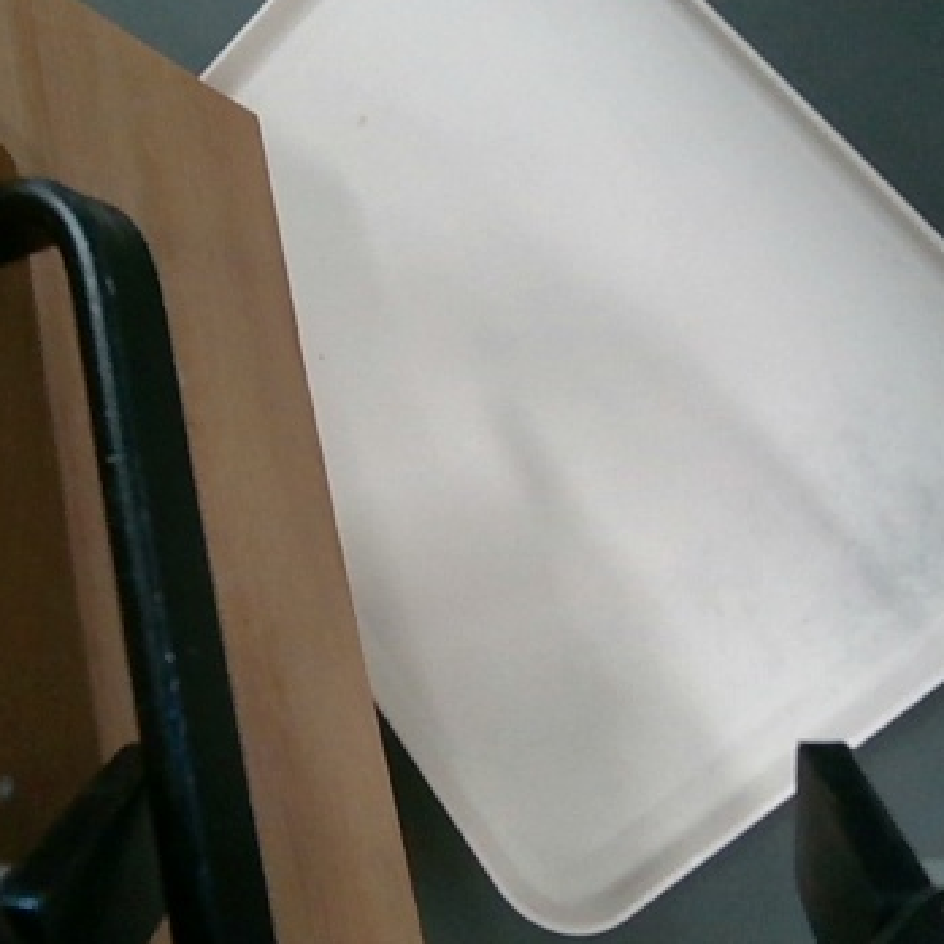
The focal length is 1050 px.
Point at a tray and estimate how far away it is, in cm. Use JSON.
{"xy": [693, 488], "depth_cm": 38.0}
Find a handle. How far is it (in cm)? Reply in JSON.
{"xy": [163, 618], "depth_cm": 13.9}
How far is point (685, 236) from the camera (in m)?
0.389
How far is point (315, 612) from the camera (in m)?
0.229
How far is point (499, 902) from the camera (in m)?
0.394
